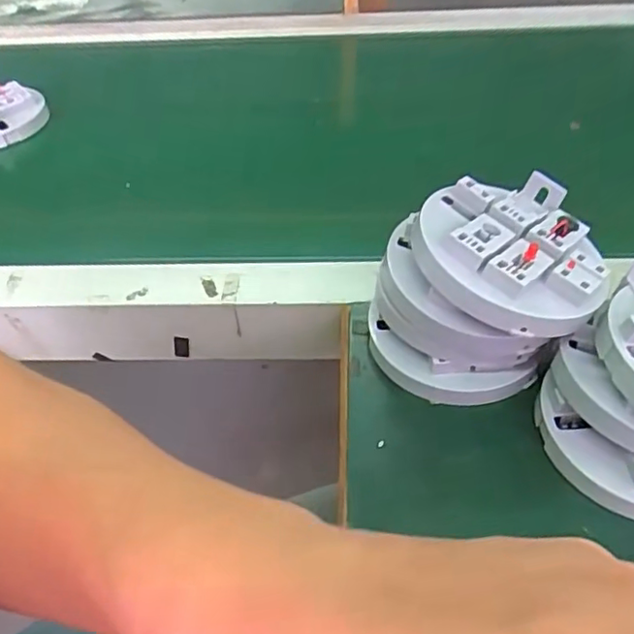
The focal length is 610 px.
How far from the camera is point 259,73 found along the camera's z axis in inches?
32.17

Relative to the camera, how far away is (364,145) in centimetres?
95.5

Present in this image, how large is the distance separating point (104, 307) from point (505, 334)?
257mm

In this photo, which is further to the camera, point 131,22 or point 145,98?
point 145,98

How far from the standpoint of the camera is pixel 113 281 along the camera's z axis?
1.375 feet

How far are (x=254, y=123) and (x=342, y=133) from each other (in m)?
0.143

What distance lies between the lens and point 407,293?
33.2 cm

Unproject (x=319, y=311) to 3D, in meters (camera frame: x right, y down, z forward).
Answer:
(0.002, -0.004, 0.406)

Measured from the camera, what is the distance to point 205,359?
441 millimetres

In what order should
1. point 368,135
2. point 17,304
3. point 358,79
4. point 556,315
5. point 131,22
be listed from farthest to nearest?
point 368,135 → point 358,79 → point 131,22 → point 17,304 → point 556,315

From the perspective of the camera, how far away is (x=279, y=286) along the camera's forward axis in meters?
0.401

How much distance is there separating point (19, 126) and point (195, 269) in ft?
0.895

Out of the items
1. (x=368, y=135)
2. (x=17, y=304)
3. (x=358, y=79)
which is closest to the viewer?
(x=17, y=304)

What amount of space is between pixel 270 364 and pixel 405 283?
149 mm

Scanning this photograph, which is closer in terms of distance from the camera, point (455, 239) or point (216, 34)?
point (455, 239)

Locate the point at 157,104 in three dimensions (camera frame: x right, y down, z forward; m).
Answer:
(-0.228, -0.304, 0.875)

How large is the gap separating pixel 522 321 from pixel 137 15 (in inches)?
25.14

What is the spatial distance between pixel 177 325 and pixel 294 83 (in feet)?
1.770

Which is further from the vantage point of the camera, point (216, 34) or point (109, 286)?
point (216, 34)

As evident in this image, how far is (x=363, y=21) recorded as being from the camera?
0.756m

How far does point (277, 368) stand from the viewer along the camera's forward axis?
44.8 centimetres

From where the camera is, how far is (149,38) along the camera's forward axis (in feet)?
2.457

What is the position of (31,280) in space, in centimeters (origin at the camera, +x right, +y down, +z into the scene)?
(-19.6, -2.5, 42.1)
